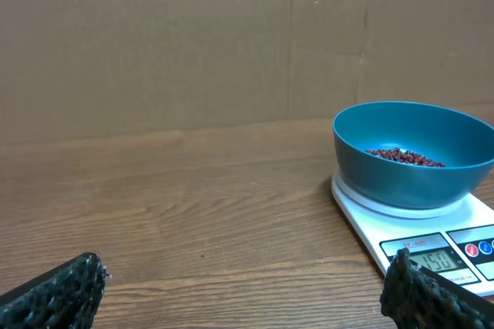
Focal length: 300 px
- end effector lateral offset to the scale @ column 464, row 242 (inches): right 8.2
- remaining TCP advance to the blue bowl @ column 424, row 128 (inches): 11.4
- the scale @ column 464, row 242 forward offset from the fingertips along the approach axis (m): 0.153
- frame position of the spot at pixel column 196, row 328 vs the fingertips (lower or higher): lower
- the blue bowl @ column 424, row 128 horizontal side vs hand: right
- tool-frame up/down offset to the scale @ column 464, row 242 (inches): down 4.8
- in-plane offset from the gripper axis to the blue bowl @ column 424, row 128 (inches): right 8.8, down 2.0
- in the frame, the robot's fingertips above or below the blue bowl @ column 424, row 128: below
